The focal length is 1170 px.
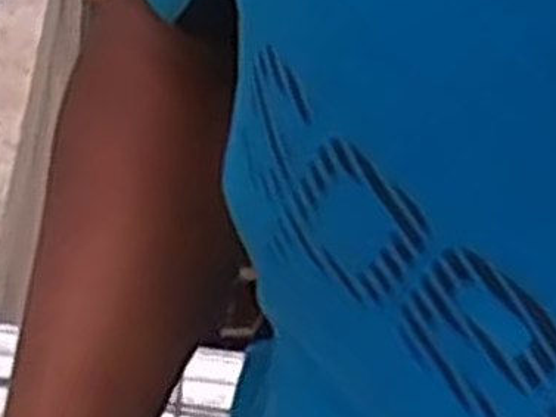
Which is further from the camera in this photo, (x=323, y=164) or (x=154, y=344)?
(x=154, y=344)

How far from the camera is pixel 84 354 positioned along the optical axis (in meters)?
0.426

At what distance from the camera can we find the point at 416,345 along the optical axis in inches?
11.39

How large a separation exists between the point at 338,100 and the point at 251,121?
4.8 centimetres

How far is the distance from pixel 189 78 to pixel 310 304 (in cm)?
17.8

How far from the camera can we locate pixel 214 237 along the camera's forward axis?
0.472 m

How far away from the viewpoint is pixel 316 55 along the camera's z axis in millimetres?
289

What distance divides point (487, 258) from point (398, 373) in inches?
1.94

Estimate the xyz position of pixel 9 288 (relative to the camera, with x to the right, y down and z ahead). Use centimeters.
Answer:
(-45.5, 13.4, 193.9)

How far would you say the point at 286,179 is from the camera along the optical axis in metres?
0.307

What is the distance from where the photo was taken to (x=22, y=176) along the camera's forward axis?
220.8cm

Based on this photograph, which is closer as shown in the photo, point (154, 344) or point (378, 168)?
point (378, 168)

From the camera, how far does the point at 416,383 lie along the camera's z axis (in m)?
0.294

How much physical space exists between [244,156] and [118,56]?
6.32 inches

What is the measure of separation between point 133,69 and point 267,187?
0.554 feet

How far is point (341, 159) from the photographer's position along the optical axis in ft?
0.941

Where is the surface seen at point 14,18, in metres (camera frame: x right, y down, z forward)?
(-0.560, -0.405, 2.456)

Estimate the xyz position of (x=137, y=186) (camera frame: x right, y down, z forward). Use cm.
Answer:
(-5.5, -0.9, 45.7)

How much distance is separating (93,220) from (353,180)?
192 mm

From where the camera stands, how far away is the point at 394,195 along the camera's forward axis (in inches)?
10.93
